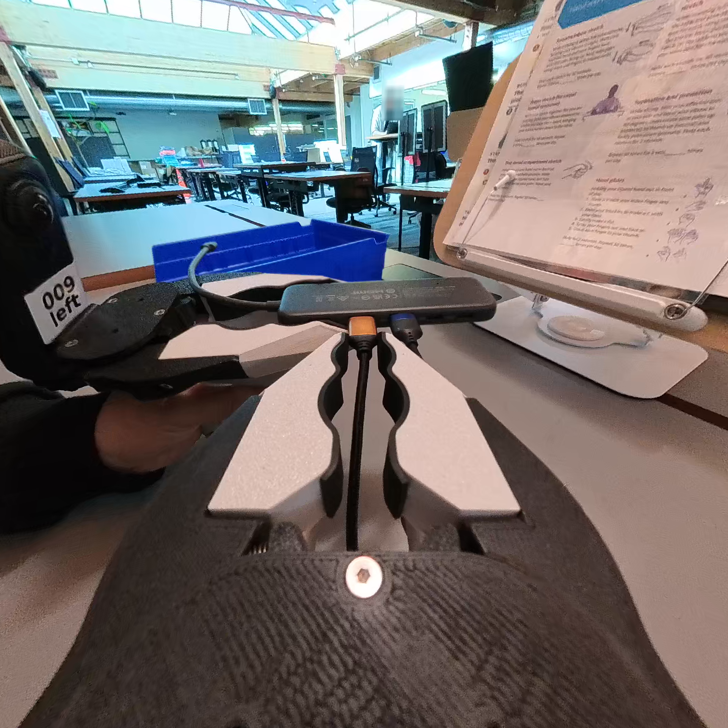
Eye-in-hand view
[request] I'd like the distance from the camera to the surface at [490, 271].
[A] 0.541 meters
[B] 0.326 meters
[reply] B
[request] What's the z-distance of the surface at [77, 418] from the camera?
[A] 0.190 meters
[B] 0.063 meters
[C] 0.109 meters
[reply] A
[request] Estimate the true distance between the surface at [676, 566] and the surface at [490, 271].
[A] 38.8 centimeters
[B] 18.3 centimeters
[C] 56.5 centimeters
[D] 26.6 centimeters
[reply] D
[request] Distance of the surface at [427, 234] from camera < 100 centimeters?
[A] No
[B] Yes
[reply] A
